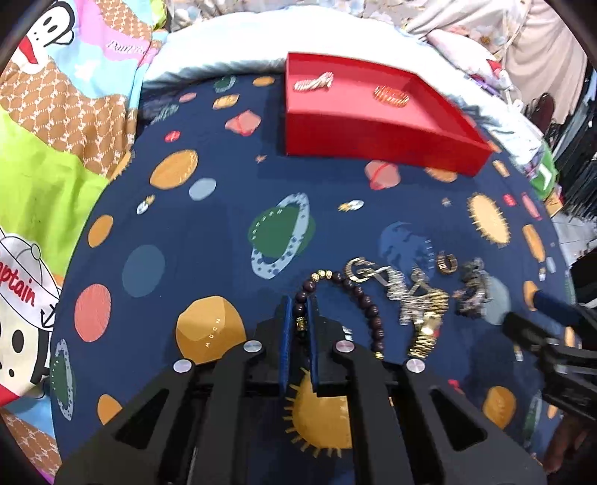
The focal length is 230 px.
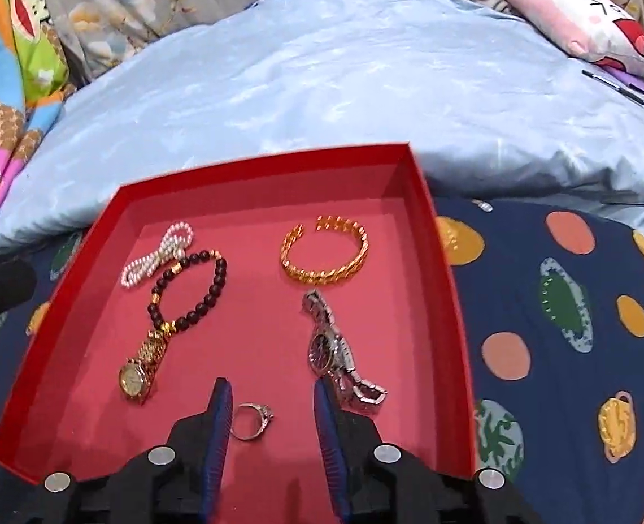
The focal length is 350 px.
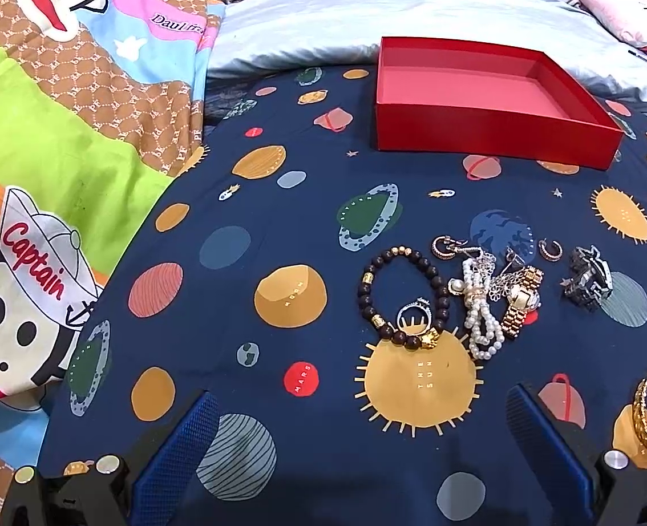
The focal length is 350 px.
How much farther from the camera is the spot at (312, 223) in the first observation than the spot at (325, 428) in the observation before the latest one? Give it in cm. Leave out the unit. 7.5
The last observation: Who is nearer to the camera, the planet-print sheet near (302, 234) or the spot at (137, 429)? spot at (137, 429)
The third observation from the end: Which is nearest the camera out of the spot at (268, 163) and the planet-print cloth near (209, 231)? planet-print cloth near (209, 231)
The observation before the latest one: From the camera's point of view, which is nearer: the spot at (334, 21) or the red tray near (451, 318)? red tray near (451, 318)
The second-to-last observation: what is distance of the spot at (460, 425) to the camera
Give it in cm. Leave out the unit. 11.9
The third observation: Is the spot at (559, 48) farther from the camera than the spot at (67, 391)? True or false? true
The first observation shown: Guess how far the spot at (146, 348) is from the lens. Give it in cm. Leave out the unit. 11.4
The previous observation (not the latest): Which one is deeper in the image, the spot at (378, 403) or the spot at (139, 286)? spot at (139, 286)
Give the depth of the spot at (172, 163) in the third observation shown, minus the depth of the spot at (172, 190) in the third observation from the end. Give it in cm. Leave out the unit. 21.5
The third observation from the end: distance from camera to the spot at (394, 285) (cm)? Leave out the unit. 14.9
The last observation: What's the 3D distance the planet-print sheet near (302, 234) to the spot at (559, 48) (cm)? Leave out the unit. 59.5
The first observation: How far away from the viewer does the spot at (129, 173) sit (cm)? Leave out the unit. 19.2
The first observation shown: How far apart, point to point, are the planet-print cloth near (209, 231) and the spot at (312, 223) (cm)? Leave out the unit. 7.7
